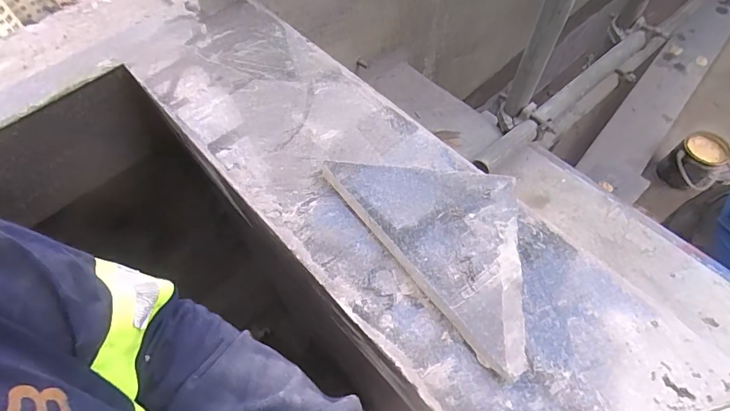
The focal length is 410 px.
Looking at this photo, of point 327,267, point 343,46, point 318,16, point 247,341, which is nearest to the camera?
point 247,341

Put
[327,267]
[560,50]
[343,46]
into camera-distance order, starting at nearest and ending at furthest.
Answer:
[327,267] → [343,46] → [560,50]

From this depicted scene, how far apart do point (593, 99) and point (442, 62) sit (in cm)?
43.6

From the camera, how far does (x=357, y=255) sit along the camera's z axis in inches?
15.18

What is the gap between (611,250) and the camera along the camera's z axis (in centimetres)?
80.5

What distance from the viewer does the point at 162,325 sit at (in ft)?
1.032

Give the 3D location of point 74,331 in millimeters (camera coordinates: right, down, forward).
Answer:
(-177, 76, 242)

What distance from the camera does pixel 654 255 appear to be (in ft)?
2.628

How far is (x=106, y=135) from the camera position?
0.554 m

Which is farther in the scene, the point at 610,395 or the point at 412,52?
the point at 412,52

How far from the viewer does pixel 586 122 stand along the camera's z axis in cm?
189.2

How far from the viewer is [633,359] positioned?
0.338 metres

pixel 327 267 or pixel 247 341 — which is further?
pixel 327 267

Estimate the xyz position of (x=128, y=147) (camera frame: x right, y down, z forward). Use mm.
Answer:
(-351, -85, 596)

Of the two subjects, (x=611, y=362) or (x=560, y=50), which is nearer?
(x=611, y=362)

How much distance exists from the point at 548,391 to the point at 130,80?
1.868ft

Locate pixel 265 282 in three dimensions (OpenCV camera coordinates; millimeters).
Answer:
(-280, 217, 1140)

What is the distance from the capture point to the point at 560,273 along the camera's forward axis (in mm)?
375

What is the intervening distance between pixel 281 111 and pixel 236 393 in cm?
30.2

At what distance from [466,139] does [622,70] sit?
0.595 m

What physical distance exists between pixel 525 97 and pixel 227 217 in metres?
0.745

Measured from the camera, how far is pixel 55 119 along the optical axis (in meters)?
0.492

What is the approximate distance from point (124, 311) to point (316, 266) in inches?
6.22
